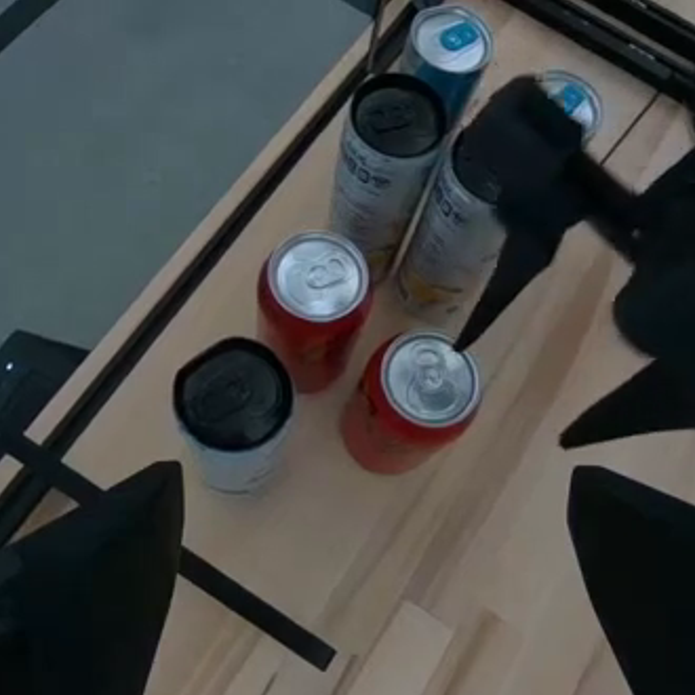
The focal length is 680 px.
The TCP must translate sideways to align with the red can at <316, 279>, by 20 millimetres to the left.
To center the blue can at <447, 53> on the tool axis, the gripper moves 58 millimetres to the right and 103 millimetres up.
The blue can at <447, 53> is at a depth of 413 millimetres.
